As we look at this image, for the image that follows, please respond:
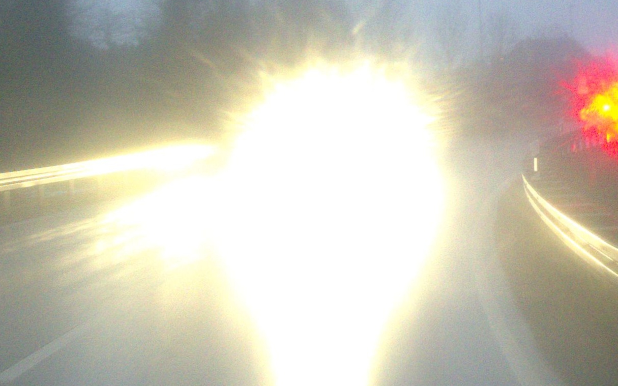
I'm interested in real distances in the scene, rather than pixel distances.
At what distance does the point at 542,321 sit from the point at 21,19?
25892mm

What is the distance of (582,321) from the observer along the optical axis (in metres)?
14.6

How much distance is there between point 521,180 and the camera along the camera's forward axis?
2418 cm

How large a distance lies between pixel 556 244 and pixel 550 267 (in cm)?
371

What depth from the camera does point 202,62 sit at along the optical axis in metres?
53.3

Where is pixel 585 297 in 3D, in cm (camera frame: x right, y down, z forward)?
(271, 102, 1704)

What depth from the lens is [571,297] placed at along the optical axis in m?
16.7

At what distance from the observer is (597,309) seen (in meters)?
15.8

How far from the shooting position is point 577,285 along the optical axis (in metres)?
17.9

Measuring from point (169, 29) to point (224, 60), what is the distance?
2.02 m

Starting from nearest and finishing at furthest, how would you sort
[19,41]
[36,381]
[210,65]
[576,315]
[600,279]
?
1. [36,381]
2. [576,315]
3. [600,279]
4. [19,41]
5. [210,65]

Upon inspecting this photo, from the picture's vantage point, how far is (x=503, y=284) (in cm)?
1775

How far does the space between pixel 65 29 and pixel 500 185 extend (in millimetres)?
16710

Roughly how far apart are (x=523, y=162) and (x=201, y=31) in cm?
2999

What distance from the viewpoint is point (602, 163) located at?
24086 millimetres

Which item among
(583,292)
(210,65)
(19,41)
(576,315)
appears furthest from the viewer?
(210,65)

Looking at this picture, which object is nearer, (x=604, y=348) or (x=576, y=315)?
(x=604, y=348)

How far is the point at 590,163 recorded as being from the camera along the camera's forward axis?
24123mm

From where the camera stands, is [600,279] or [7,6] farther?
[7,6]

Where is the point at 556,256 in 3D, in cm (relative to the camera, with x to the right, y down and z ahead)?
(312, 79, 2196)

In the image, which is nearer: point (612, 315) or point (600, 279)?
point (612, 315)

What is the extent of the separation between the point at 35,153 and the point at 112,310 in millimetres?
53521

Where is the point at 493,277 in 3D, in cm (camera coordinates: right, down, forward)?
(201, 92, 1905)
